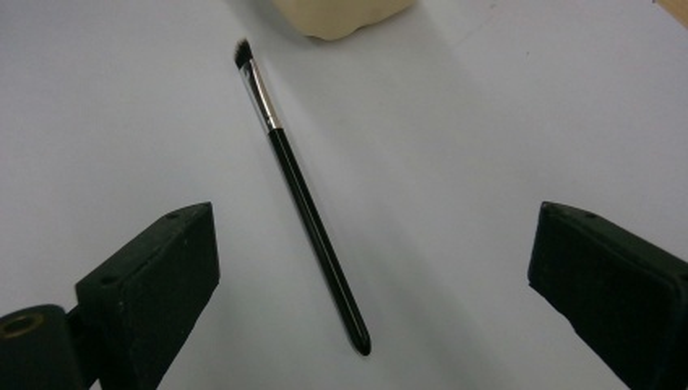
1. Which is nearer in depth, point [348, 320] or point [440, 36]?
Point [348, 320]
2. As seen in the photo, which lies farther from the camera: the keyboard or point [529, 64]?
Keyboard not visible
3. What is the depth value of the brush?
15.6 centimetres
